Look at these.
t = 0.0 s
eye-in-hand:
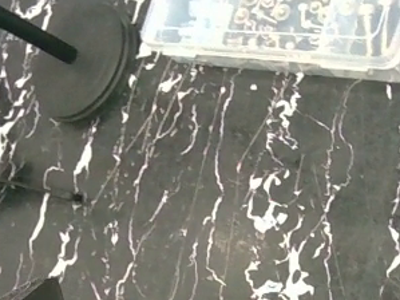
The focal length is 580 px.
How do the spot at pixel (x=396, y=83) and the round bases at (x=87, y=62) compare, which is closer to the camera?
The spot at pixel (x=396, y=83) is closer to the camera.

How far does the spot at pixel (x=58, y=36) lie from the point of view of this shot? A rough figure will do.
557 mm from the camera.

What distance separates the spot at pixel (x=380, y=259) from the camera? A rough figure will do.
Somewhere near 343 mm.

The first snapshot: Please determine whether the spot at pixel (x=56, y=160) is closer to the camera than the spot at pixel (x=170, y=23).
no

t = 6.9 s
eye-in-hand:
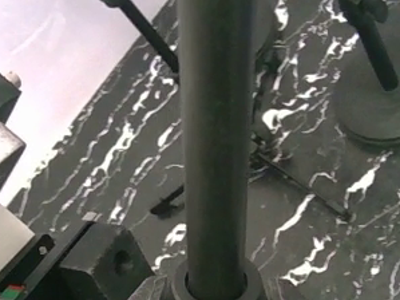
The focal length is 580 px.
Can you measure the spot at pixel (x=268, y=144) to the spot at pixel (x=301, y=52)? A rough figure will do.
Approximately 112 mm.

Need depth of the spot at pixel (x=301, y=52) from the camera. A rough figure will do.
It's 627 mm away.

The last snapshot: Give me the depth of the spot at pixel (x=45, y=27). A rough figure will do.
The depth is 746 mm.

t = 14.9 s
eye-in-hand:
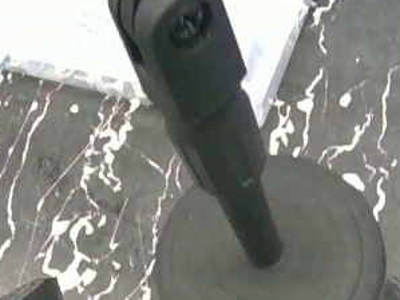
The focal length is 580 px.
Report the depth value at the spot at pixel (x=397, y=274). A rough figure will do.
Roughly 262 mm.

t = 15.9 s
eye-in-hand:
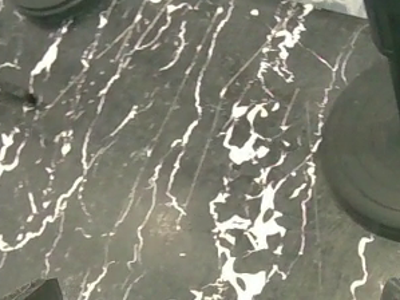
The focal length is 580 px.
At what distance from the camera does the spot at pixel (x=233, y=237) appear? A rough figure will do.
It's roughly 342 mm from the lens.

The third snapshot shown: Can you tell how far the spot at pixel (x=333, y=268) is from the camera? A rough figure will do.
The spot at pixel (x=333, y=268) sits about 254 mm away.

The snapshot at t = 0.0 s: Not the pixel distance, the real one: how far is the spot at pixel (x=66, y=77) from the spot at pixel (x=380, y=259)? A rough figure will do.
~323 mm

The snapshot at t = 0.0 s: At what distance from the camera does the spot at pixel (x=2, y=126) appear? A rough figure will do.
Roughly 596 mm from the viewpoint.

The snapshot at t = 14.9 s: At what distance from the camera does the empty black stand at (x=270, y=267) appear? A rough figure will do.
Close to 259 mm.

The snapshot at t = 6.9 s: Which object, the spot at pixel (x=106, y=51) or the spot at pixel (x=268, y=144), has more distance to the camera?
That would be the spot at pixel (x=106, y=51).

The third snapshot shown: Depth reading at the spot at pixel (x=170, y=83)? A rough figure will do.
128 mm, roughly.

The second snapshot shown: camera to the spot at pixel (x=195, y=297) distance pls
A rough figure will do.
Close to 112 mm.

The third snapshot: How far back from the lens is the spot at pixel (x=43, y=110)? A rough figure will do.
Approximately 354 mm.

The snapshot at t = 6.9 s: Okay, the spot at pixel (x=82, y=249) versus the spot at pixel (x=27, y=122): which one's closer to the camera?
The spot at pixel (x=82, y=249).

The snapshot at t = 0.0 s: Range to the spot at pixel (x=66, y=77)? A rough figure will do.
About 532 mm from the camera.

